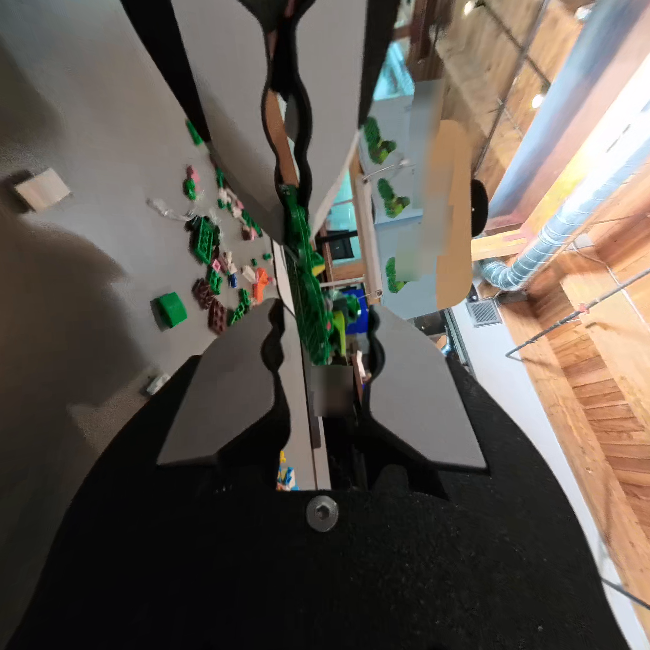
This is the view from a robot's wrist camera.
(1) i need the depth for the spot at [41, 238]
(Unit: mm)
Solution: 92 millimeters
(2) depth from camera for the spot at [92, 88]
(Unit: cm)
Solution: 13 centimeters
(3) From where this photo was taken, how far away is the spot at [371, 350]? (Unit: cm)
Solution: 10 centimeters
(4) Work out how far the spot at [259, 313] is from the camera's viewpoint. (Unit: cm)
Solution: 11 centimeters
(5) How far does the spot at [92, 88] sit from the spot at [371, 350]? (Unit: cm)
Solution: 17 centimeters
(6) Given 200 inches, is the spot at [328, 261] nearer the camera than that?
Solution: yep
